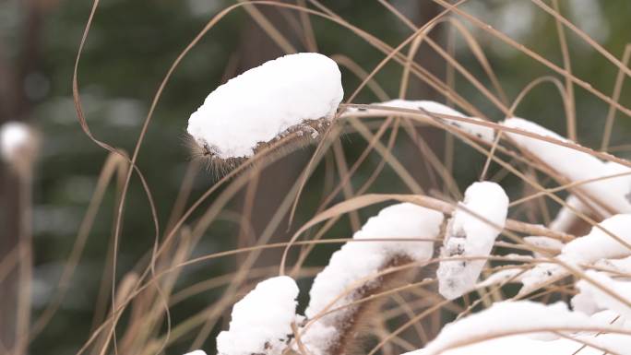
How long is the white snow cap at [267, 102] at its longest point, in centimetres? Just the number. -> 8.0
